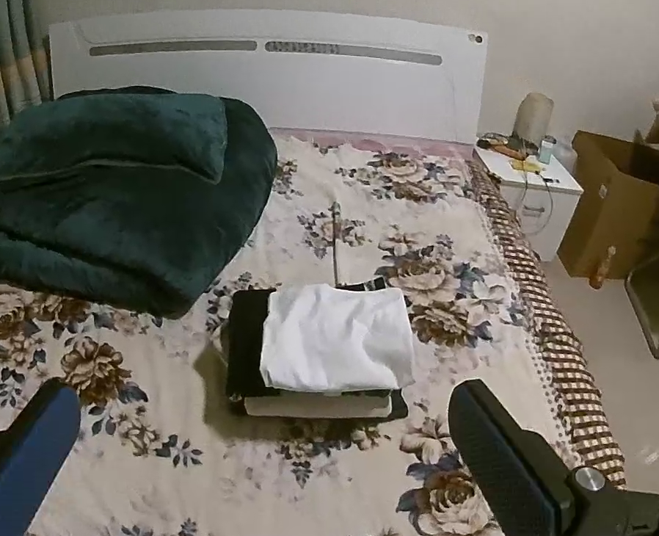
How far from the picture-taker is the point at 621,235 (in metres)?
1.777

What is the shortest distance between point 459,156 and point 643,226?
101.7 cm

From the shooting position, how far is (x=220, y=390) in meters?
0.780

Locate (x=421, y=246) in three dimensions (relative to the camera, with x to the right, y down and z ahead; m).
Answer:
(0.250, -0.057, 1.196)

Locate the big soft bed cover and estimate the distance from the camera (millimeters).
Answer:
(186, 487), 628 millimeters

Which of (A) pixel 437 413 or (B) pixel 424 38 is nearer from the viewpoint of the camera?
(A) pixel 437 413

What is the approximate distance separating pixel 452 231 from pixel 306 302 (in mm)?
673

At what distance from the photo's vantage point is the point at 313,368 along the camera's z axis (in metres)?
0.650

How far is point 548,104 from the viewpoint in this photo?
1753 millimetres

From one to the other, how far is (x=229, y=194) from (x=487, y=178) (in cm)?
97.1

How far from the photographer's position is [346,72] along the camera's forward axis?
5.330 feet

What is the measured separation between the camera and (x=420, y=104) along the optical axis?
171.6 cm

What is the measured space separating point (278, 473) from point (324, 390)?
174 mm

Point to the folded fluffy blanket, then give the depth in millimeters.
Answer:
[105, 208], 893 millimeters

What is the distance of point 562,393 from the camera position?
2.759 ft

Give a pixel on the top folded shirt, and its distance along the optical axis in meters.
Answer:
[336, 337], 0.690 meters

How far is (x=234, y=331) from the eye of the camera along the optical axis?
0.732m

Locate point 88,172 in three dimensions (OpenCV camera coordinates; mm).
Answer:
(-580, -232, 960)

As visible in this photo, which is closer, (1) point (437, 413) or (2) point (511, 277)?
(1) point (437, 413)

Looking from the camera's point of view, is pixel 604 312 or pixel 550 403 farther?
pixel 604 312
